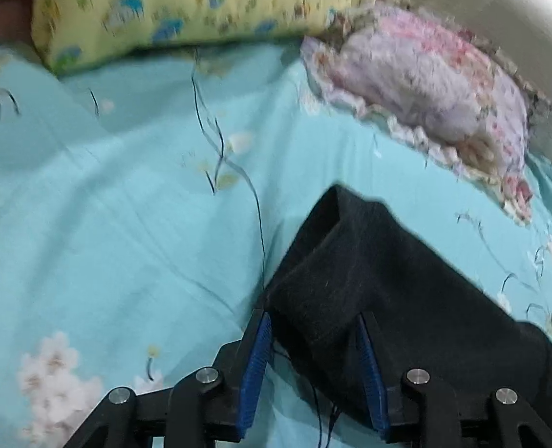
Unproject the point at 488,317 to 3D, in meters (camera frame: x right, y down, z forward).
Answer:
(0.172, 0.075, 0.192)

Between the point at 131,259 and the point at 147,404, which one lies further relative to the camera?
the point at 131,259

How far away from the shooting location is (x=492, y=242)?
0.308m

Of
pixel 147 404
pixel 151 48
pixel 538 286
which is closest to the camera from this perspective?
pixel 147 404

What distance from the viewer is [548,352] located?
0.589 feet

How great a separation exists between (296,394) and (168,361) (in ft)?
0.224

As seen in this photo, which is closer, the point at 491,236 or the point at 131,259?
the point at 131,259

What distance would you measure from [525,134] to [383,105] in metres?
0.307

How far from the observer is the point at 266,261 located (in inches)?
7.33

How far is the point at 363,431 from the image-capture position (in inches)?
5.39

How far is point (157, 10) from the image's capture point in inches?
7.51

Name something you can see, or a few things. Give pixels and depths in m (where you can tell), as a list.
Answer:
- pink floral pillow (432, 79): 0.363 m
- pale headboard (540, 35)
- black pants (417, 284): 0.183 m
- turquoise flowered bed sheet (100, 216): 0.159 m

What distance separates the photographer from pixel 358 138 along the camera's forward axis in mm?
331

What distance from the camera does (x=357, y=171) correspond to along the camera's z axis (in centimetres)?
29.0

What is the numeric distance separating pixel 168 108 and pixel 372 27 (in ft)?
1.152

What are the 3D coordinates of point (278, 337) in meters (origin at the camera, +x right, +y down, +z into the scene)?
(0.000, 0.055, 0.140)

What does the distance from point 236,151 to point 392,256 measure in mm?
144

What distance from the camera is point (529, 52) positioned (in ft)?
1.123
